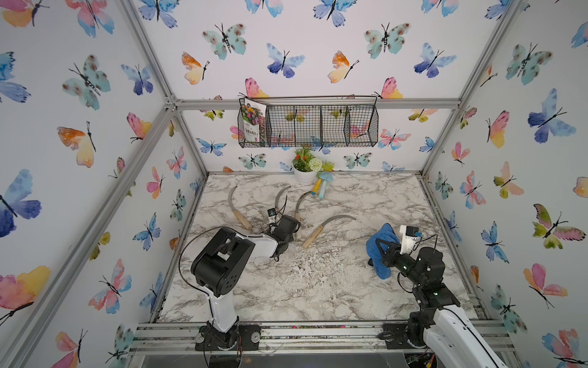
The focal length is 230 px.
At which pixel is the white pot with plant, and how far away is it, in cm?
(306, 167), 107.5 cm
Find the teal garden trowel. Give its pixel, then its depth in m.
(326, 175), 1.191 m
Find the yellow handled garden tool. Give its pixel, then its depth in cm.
(317, 185), 115.2 cm
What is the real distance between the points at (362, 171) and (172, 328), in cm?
107.7
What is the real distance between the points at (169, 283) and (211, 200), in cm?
39.4
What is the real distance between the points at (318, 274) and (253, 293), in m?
0.253
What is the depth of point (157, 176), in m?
0.902
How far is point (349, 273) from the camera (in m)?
0.895
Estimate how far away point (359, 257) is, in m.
0.935
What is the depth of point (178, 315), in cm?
80.2
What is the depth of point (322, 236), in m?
0.997
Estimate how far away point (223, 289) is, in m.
0.490
